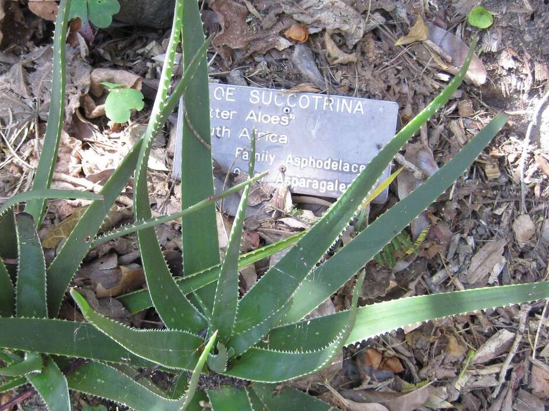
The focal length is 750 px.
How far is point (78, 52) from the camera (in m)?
0.523
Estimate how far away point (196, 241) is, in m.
0.403
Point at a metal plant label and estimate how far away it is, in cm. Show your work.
Pixel: (296, 135)
Endpoints: (178, 126), (386, 143)
Apparent size = sqrt((386 - 178)^2 + (143 - 126)^2) = 209 px
Actual size ≈ 13.5 cm
Depth = focal length * actual size / apparent size = 750 * 13.5 / 209 = 48.4 cm
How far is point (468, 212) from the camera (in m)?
0.495
